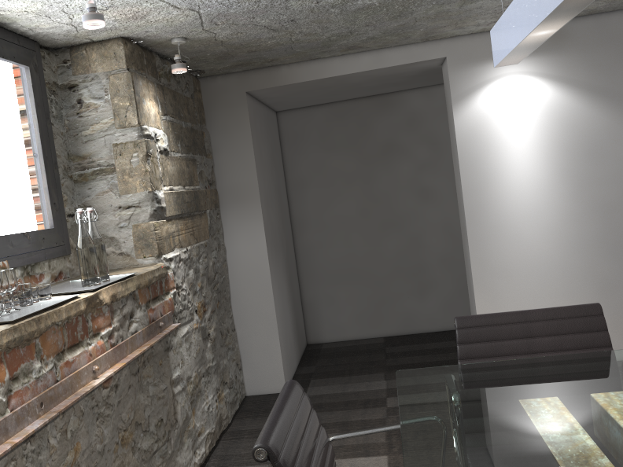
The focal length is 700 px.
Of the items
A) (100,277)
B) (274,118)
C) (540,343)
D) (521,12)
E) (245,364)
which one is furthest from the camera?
(274,118)

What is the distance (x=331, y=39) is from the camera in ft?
13.0

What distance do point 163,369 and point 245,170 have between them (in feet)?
5.86

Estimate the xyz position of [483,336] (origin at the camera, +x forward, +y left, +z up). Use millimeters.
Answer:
(2344, -570, -341)

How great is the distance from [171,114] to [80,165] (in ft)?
2.19

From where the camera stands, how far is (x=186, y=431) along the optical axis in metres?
3.33

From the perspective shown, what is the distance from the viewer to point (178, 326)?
3.20m

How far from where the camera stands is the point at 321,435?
5.92ft

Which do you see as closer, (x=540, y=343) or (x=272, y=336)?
(x=540, y=343)

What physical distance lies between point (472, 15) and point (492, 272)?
5.22 ft

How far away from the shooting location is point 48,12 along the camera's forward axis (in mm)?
2683

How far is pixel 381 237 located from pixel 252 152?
175 cm

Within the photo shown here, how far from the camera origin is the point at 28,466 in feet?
6.25

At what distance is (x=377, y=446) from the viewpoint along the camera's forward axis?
352cm

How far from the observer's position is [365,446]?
3.54 meters

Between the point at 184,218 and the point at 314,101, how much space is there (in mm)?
2215

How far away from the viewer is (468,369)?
7.20 ft

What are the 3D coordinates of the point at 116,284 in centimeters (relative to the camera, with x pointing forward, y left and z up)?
(265, 75, -20)

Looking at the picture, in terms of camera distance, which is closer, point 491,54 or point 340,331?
point 491,54

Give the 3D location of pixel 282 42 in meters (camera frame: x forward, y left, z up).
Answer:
(3.85, 0.16, 1.05)

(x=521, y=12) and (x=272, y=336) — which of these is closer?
(x=521, y=12)

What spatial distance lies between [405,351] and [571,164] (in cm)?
187

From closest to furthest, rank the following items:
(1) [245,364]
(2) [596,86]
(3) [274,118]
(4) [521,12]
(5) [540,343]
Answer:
(4) [521,12]
(5) [540,343]
(2) [596,86]
(1) [245,364]
(3) [274,118]
